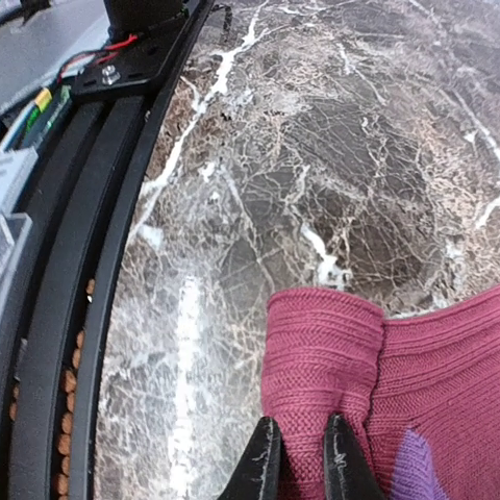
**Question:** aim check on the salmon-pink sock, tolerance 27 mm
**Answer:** No.

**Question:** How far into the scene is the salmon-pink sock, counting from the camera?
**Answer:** 107 mm.

